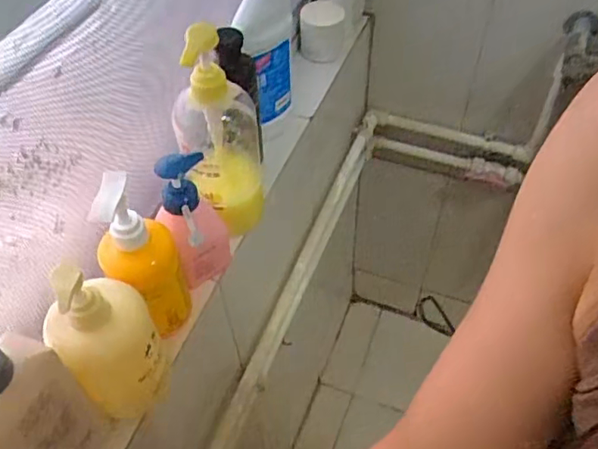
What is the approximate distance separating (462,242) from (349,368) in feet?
1.71

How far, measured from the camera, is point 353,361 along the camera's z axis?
165.9 cm

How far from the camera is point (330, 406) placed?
1.58 meters

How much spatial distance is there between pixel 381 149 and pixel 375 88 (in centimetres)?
13.5

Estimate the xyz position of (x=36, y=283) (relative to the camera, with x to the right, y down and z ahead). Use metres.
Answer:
(-0.223, 0.050, 0.483)

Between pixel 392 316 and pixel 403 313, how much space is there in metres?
0.04

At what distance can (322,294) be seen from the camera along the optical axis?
1642mm

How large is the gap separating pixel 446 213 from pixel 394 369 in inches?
22.67

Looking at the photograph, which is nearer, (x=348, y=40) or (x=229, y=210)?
(x=229, y=210)

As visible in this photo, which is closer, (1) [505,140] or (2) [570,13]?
(2) [570,13]

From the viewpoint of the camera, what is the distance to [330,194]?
1018 millimetres

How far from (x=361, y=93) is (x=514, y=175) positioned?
1.174 ft

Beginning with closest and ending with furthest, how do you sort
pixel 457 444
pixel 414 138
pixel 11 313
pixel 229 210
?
1. pixel 457 444
2. pixel 11 313
3. pixel 229 210
4. pixel 414 138

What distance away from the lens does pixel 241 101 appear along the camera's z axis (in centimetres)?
60.8

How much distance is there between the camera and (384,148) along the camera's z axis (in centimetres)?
121.4

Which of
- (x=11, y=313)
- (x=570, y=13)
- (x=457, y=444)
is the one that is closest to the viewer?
(x=457, y=444)

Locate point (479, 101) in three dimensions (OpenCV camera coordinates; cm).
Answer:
(35.0, -23.9, 109.1)

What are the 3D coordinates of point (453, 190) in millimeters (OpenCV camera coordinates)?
(344, -76, 1254)

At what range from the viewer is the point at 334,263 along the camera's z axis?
160.9 centimetres

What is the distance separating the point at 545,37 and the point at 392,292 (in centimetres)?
93.9

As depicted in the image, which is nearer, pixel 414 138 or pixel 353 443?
pixel 414 138

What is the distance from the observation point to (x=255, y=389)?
814 millimetres

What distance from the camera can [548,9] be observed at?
0.93m
